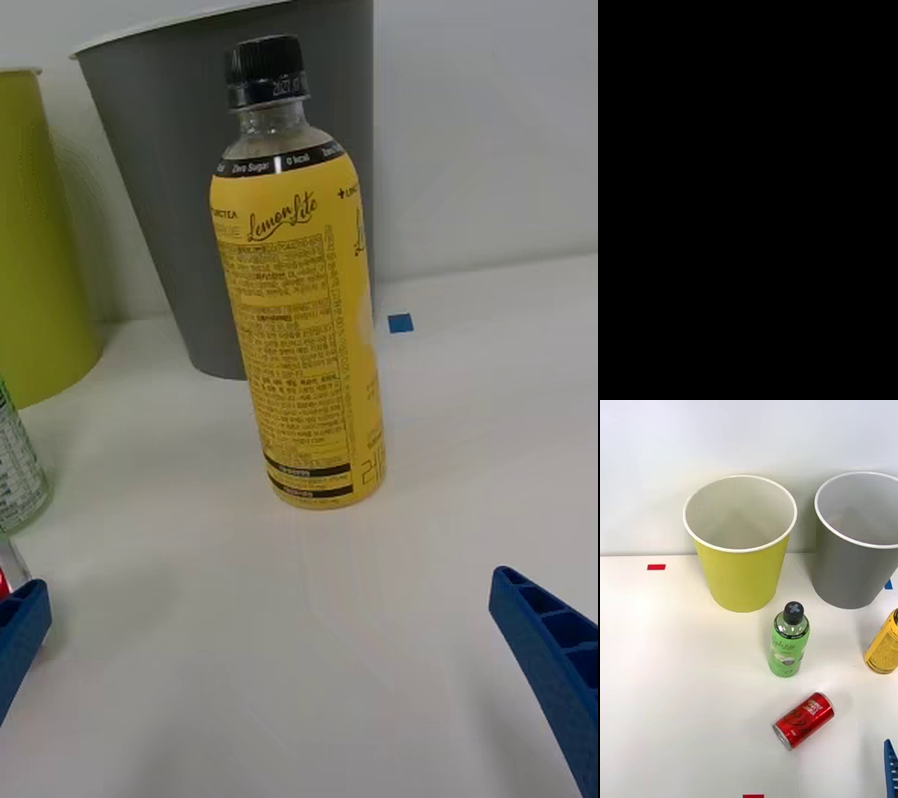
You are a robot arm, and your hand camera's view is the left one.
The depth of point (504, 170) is 0.546 metres.
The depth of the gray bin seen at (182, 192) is 0.377 metres.
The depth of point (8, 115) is 0.396 metres.
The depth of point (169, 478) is 0.348 metres.
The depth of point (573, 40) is 0.495 metres.
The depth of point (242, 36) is 0.323 metres.
